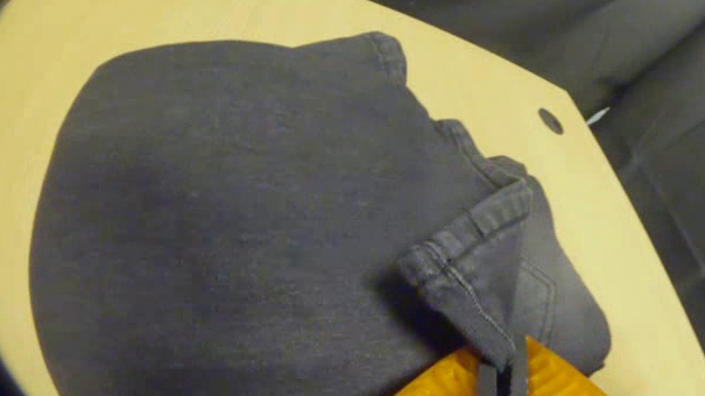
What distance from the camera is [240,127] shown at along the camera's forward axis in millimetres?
174

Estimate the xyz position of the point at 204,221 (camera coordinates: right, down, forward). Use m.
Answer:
(-0.065, 0.011, 0.151)

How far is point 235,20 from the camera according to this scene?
0.395 meters

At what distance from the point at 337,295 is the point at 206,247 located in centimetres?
6.0

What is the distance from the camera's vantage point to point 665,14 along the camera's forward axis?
0.491 metres

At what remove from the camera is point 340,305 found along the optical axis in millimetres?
153

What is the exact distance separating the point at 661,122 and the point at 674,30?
0.267m

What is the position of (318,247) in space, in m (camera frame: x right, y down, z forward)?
(-0.016, 0.024, 0.162)

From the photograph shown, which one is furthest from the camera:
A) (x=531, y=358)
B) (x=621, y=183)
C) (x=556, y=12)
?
(x=621, y=183)

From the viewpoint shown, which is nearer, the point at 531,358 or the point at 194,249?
the point at 531,358

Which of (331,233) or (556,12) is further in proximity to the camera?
(556,12)

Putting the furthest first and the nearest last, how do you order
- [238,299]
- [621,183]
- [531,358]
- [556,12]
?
[621,183] > [556,12] > [238,299] > [531,358]

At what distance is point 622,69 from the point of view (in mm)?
626

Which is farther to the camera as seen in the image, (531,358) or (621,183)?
(621,183)

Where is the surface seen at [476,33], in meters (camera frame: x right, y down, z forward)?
(0.201, -0.346, 0.597)

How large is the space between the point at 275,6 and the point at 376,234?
42.1 centimetres

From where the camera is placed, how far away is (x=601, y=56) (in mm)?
610

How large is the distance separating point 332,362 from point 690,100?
938mm

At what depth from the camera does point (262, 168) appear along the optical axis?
0.558 ft

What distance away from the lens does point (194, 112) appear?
169mm

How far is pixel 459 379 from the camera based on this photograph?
0.112 m

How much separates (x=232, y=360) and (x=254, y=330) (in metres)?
0.018

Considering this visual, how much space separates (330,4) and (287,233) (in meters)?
0.461
